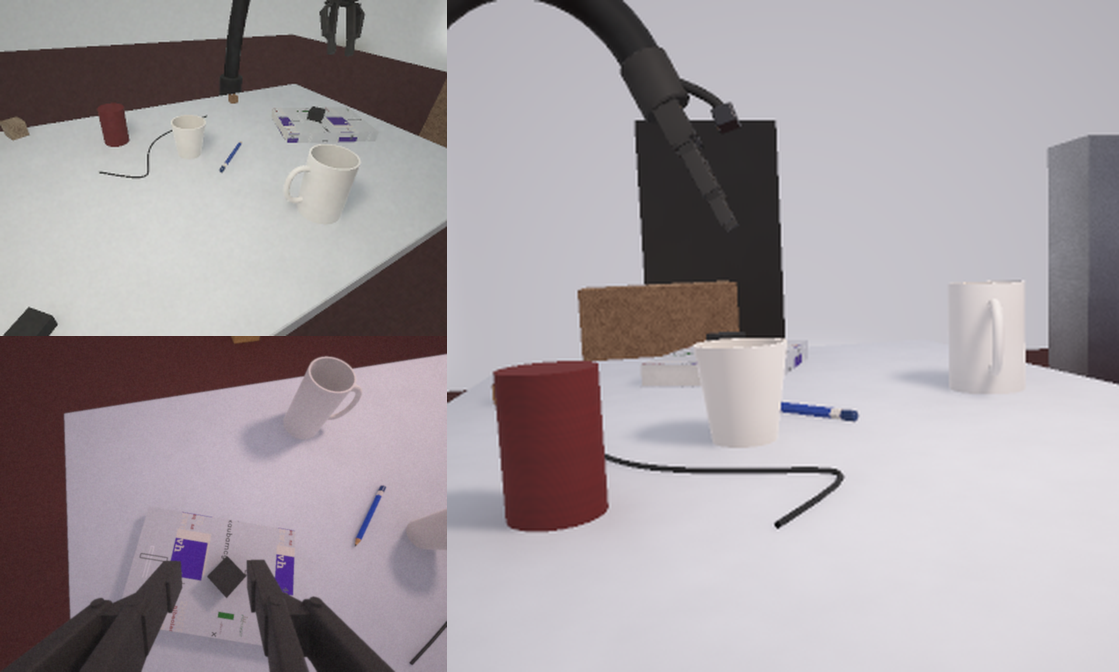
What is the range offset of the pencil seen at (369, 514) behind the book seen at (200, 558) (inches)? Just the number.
2.3

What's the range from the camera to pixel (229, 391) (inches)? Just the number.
16.4

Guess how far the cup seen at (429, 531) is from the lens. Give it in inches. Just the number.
11.8

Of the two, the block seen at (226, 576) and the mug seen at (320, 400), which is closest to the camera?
block

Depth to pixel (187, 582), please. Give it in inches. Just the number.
10.6

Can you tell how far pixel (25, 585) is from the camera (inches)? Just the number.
32.0

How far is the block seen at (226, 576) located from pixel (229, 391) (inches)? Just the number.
15.2

